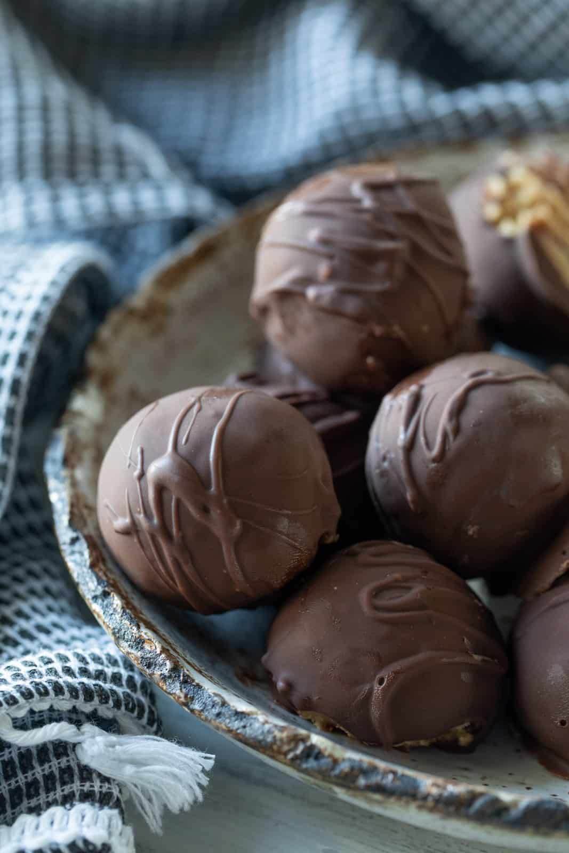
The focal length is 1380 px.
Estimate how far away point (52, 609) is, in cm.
23.1
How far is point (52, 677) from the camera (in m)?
0.203
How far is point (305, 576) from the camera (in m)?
0.208
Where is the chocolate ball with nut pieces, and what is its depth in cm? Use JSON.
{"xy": [215, 498], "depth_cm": 19.8}
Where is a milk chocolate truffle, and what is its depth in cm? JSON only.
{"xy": [389, 651], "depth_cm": 19.4}
